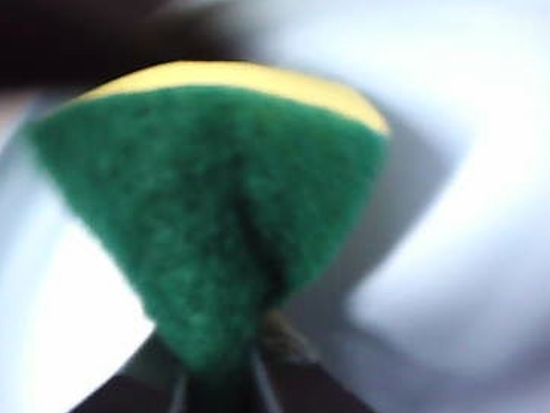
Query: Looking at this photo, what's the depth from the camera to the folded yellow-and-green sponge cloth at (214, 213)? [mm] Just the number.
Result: 121
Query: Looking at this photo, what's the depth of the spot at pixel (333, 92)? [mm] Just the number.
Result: 174
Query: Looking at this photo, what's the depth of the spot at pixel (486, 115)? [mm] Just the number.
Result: 202
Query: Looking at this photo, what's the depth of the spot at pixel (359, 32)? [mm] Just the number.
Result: 212
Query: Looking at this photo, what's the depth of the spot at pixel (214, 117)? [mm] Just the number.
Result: 140
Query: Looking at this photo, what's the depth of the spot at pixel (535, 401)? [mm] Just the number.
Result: 190
